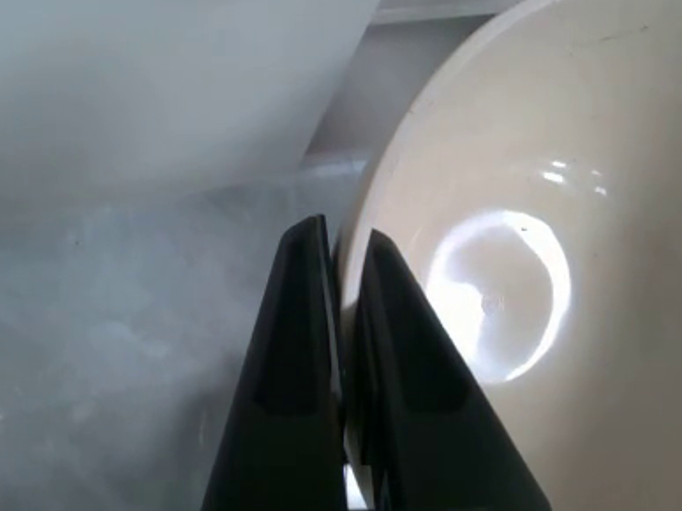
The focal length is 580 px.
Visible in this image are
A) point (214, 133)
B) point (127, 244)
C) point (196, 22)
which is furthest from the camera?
point (127, 244)

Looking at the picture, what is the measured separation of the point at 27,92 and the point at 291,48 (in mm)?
199

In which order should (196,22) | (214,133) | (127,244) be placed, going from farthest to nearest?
(127,244)
(214,133)
(196,22)

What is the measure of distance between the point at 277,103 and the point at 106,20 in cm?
20.6

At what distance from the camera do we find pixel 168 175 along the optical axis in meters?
0.644

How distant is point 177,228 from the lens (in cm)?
78.0

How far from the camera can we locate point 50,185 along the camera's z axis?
57.7 centimetres

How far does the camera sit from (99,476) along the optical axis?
2.307 ft

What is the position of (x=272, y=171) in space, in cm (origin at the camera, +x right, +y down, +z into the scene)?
(-8.8, -10.6, 73.0)

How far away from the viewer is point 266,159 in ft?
2.212

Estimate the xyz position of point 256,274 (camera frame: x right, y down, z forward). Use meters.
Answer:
(-0.121, 0.026, 0.807)

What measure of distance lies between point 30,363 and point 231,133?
1.337 feet

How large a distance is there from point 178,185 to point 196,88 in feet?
0.800

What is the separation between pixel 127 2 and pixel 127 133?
18.6cm

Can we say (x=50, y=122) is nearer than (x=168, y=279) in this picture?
Yes

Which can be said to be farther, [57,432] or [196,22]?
[57,432]

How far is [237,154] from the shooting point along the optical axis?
0.638m

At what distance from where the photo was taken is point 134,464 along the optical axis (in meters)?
0.717

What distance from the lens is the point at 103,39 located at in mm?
369

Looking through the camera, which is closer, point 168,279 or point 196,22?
point 196,22

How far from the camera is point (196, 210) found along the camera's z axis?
791 mm

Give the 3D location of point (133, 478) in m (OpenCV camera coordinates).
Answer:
(-0.268, 0.288, 0.715)

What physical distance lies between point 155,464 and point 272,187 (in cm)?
40.8
